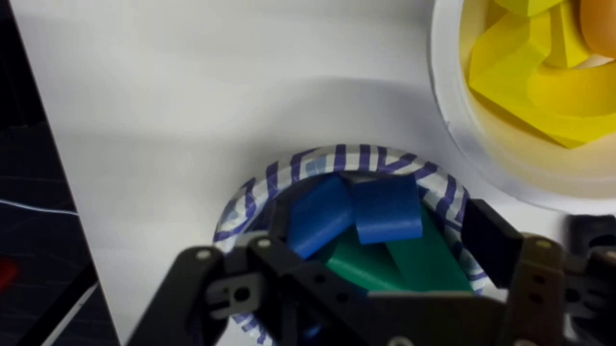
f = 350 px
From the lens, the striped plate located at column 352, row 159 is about 154 mm away.
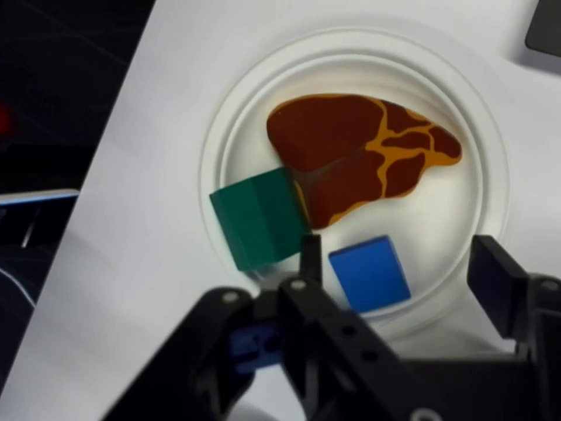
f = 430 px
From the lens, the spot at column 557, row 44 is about 180 mm away.
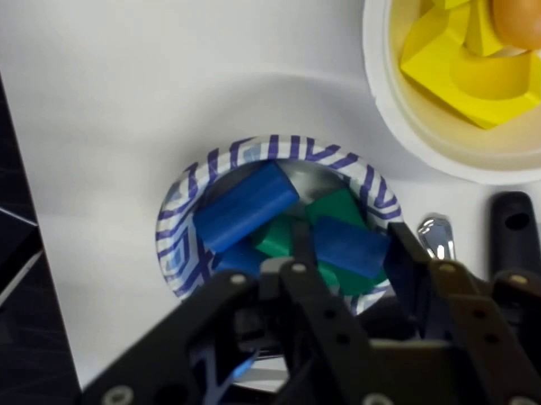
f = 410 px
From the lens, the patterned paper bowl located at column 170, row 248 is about 211 mm away.
